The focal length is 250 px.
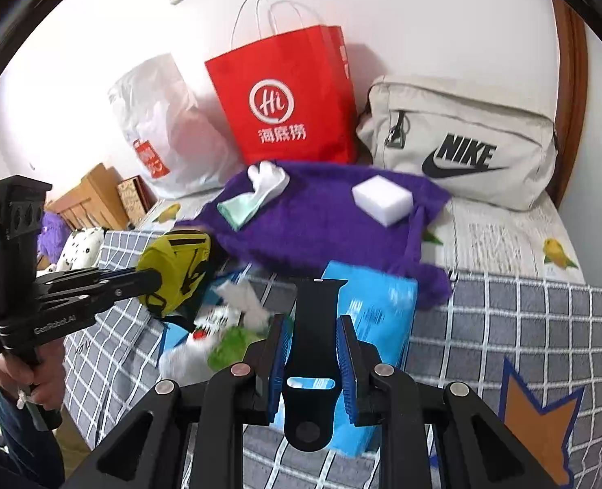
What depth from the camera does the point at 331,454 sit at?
157 mm

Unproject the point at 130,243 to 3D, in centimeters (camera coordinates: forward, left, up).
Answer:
(45.2, 37.1, 0.8)

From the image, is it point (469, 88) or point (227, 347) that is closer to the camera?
point (227, 347)

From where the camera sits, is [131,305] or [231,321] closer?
[231,321]

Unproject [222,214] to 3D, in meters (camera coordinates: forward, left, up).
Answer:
(0.411, 0.135, 0.053)

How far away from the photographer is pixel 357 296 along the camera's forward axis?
202 millimetres

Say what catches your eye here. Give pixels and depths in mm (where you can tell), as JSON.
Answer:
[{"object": "black watch strap", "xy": [313, 348], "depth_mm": 108}, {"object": "crumpled plastic bag", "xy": [218, 335]}]

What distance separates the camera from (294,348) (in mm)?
108

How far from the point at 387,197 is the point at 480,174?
159 millimetres

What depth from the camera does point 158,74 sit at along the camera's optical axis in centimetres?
33.0

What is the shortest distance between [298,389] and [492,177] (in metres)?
0.38

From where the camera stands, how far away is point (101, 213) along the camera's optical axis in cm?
87.7

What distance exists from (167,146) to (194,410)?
0.48 m

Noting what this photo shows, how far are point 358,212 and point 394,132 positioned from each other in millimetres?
144

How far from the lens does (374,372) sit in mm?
75

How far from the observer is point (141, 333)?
0.30 m

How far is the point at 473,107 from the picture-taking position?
268 millimetres

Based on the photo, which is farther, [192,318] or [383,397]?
[192,318]
